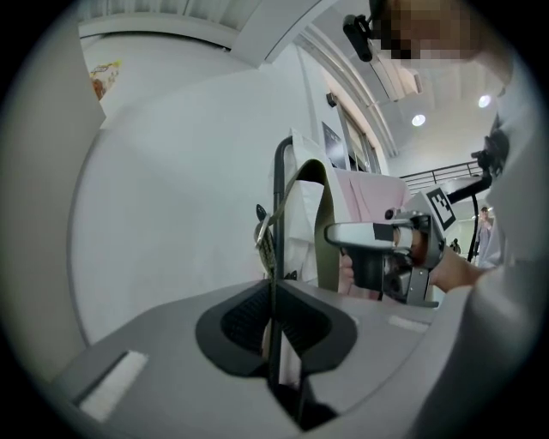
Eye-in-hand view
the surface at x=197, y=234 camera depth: 14 in
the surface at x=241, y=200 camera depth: 18 in
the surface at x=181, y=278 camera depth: 12 in
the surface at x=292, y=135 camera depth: 12 in
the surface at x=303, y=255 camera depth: 12 in
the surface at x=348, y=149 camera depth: 77 in
